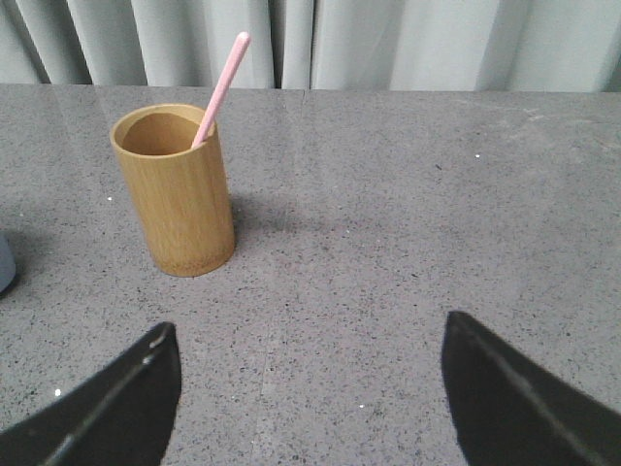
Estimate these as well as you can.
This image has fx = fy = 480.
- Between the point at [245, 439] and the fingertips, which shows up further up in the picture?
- the fingertips
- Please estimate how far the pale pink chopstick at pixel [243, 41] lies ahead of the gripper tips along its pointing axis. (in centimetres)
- 20.8 centimetres
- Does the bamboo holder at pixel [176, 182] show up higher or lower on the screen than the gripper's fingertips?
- higher
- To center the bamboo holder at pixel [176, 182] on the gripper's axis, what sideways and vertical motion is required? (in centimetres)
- left by 10.1 centimetres / down by 2.5 centimetres
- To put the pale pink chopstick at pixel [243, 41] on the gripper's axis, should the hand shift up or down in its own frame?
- up
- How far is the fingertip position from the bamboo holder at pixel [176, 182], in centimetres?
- 26.2 centimetres
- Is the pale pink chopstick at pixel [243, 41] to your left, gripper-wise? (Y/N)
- Y
